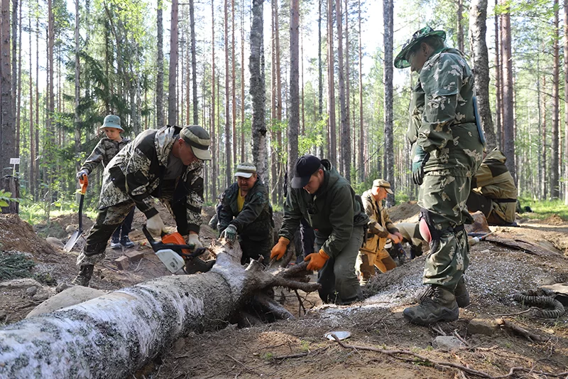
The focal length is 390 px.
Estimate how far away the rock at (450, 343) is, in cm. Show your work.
Edges: (431, 343), (464, 344)
Real size ~ 20.2 cm
Size in pixels = sqrt((464 - 431)**2 + (344 - 343)**2) = 33 px
Depth = focal length * real size / size in pixels = 390 * 20.2 / 33 = 238.7 cm
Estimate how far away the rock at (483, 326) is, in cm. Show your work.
Edges: (467, 325), (498, 328)
Real size ~ 21.7 cm
Size in pixels = sqrt((498 - 467)**2 + (328 - 325)**2) = 31 px
Depth = focal length * real size / size in pixels = 390 * 21.7 / 31 = 273.0 cm
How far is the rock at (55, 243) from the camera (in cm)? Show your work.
Edges: (45, 238), (63, 245)
Real size ~ 36.3 cm
Size in pixels = sqrt((63 - 45)**2 + (245 - 238)**2) = 19 px
Depth = focal length * real size / size in pixels = 390 * 36.3 / 19 = 745.1 cm
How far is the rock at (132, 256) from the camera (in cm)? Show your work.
Edges: (126, 256), (143, 252)
Real size ~ 31.7 cm
Size in pixels = sqrt((143 - 126)**2 + (256 - 252)**2) = 17 px
Depth = focal length * real size / size in pixels = 390 * 31.7 / 17 = 727.2 cm
